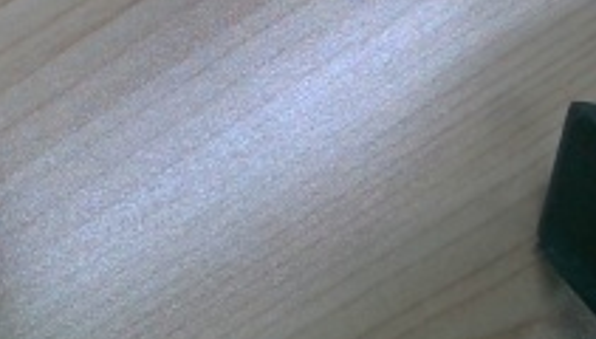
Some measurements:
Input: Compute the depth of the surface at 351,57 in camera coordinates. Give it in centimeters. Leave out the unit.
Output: 11.1
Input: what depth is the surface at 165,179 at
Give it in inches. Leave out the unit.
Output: 3.9
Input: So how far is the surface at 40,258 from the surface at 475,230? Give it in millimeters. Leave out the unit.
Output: 69
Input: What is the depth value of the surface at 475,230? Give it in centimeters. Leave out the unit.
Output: 10.4
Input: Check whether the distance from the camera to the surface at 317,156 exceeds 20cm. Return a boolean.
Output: false
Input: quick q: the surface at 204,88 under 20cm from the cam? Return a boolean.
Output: true
